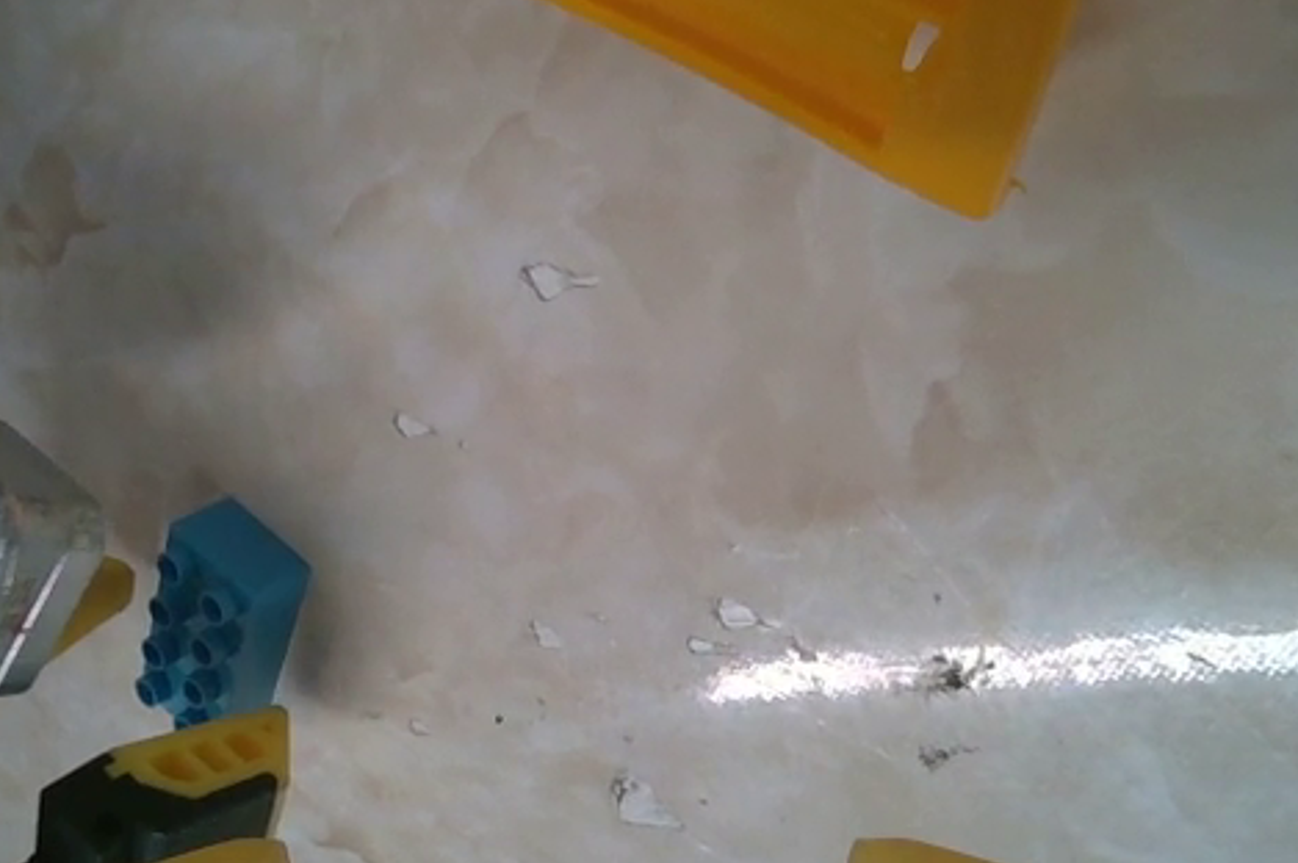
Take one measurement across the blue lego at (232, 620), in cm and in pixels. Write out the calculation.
True size ≈ 3.5 cm
Endpoints: (153, 597), (289, 637)
Size in the image = √((289 - 153)² + (637 - 597)²) = 142 px
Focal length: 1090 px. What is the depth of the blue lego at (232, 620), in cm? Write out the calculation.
Distance from the camera = focal length · true size / size in the image = 1090 · 3.5 / 142 = 26.9 cm
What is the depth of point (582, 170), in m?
0.194
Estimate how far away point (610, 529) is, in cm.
21.8
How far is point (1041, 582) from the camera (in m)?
0.173
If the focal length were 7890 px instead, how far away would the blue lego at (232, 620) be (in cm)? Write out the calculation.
Distance from the camera = focal length · true size / size in the image = 7890 · 3.5 / 142 = 194.5 cm
